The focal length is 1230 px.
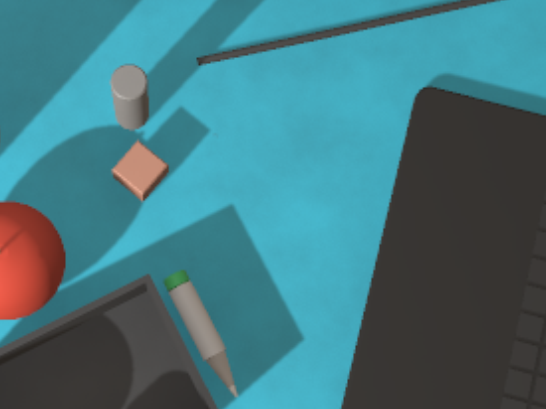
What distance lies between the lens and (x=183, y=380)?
2.709 feet

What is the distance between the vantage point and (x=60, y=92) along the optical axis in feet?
2.818

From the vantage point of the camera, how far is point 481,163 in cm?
86.2

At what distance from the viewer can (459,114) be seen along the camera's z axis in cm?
86.8
